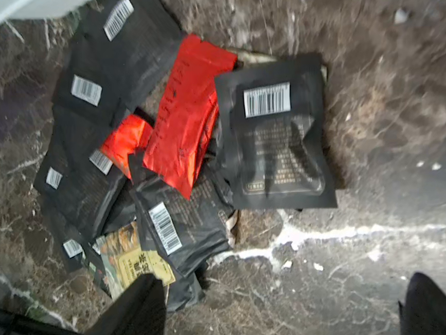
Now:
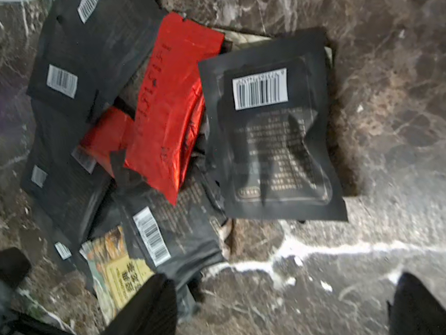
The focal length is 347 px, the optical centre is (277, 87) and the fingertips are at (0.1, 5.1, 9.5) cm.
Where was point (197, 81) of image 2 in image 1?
[213, 93]
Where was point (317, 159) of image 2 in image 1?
[313, 157]
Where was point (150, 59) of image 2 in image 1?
[171, 73]
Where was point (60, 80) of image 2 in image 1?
[85, 89]
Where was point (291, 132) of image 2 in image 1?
[292, 135]
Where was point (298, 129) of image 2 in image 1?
[298, 133]
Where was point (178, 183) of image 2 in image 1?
[192, 180]
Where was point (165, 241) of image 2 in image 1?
[177, 232]
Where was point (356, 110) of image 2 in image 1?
[345, 118]
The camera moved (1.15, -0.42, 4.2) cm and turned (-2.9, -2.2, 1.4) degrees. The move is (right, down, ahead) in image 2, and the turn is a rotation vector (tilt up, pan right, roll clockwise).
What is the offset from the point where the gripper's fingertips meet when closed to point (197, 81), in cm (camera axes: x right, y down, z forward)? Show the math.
In image 1: (213, 93)
Lens distortion: small
With the camera's turn undone = (213, 93) rotated by (2.9, 2.2, -1.4) degrees = (227, 77)
Shift in x = 227 − 197 = 30 px
Pixels from centre = 227 − 277 = -50 px
Depth = (focal length × move right − pixels from centre × move ahead) ÷ shift = (347 × 1.15 − (-50) × 4.2) ÷ 30 = (399.05 − (-210)) ÷ 30 = 609.05 ÷ 30 = 20.3 cm
Right of the camera = (x − centre x) × depth ÷ focal length = (197 − 277) × 20.3 ÷ 347 = -4.7 cm
Down from the camera = (y − centre y) × depth ÷ focal length = (81 − 87) × 20.3 ÷ 347 = -0.4 cm
From the fingertips = (right, down, depth) − fingertips = (-4.7, -0.4, 20.3) − (0.1, 5.1, 9.5) = (-4.8, -5.5, 10.8) cm
Between the fingers? no
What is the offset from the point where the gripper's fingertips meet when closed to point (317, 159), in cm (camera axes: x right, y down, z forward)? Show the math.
In image 1: (313, 157)
Lens distortion: small
With the camera's turn undone = (313, 157) rotated by (2.9, 2.2, -1.4) degrees = (328, 138)
Shift in y = 138 − 159 = -21 px
Pixels from centre = 138 − 87 = 51 px
Depth = (focal length × move down − pixels from centre × move ahead) ÷ shift = (347 × (-0.42) − 51 × 4.2) ÷ (-21) = (-145.74 − 214.2) ÷ (-21) = -359.94 ÷ (-21) = 17.1 cm
Right of the camera ≈ 2.0 cm
Down from the camera ≈ 3.3 cm
From the fingertips = (right, down, depth) − fingertips = (2.0, 3.3, 17.1) − (0.1, 5.1, 9.5) = (1.9, -1.8, 7.6) cm
Between the fingers? no
